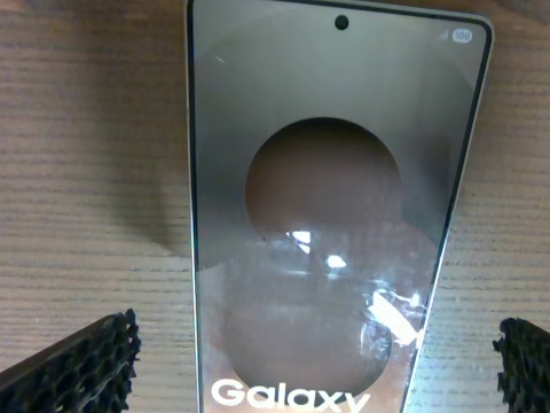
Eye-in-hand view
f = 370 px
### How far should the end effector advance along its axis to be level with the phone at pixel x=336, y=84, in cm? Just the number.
3.8

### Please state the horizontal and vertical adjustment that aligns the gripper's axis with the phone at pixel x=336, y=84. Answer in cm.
0.3 to the right / 5.7 up

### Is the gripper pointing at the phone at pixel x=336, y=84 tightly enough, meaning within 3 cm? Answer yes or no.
no

